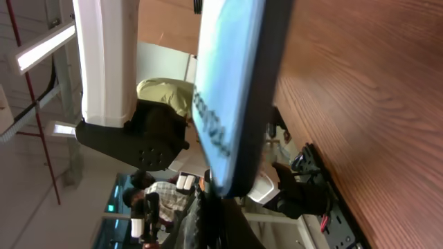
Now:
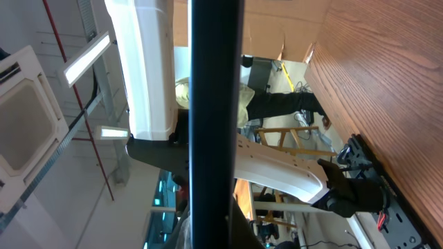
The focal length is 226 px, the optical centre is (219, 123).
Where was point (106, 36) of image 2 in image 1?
[72, 26]
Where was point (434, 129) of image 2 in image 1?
[371, 141]
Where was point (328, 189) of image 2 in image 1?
[279, 190]
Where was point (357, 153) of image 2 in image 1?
[309, 161]
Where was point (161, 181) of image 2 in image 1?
[118, 186]
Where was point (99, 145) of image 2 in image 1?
[50, 142]
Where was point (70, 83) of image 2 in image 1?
[22, 69]
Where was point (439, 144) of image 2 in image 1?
[374, 154]
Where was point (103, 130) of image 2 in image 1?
[57, 126]
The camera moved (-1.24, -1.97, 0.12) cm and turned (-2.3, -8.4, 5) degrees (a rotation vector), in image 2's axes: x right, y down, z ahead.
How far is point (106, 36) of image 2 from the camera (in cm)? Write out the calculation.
In image 1: (72, 26)
Lens distortion: small
With the camera's turn undone = (72, 26) rotated by (2.3, 8.4, -5) degrees = (106, 35)
Disparity in y = 35 - 36 = -1 px, too small to triangulate
Estimated depth ≈ 246.7 cm
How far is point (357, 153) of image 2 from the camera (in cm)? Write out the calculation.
In image 1: (309, 161)
Lens distortion: small
With the camera's turn undone = (309, 161) rotated by (2.3, 8.4, -5) degrees = (352, 144)
Disparity in y = 144 - 153 = -9 px, too small to triangulate
Estimated depth ≈ 48.3 cm
